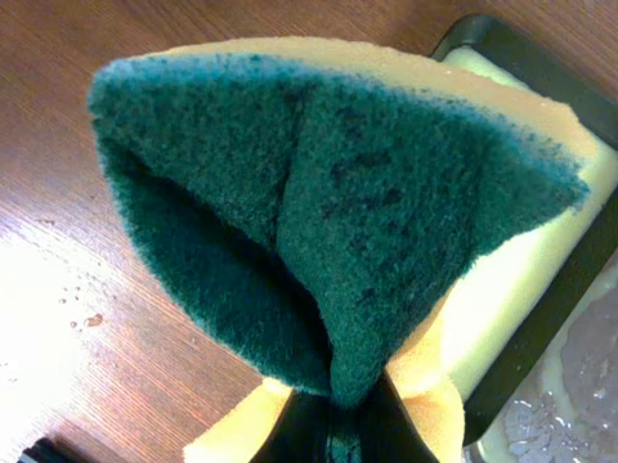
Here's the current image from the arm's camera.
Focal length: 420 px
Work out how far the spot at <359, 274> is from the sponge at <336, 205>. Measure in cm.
Best guess: 1.2 centimeters.
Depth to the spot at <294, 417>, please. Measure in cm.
7.0 centimeters.
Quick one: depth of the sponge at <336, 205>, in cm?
It's about 6.1 centimeters away.
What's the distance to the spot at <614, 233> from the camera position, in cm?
I'd estimate 29.5 centimeters.
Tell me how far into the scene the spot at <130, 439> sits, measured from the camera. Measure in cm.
Looks like 34.9 centimeters.
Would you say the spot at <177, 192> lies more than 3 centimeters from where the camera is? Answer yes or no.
Yes
